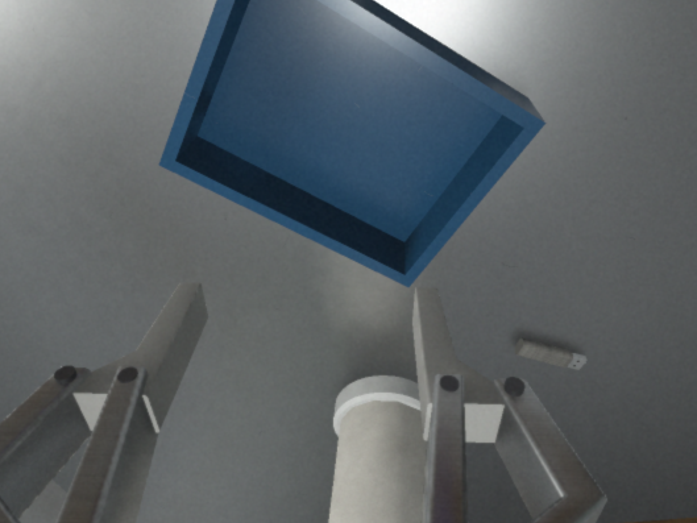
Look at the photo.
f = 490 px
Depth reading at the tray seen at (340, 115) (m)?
0.273 metres
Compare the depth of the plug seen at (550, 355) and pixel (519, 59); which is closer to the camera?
pixel (519, 59)
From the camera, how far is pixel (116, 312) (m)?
0.388 metres
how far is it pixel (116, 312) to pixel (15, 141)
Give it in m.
0.145 metres
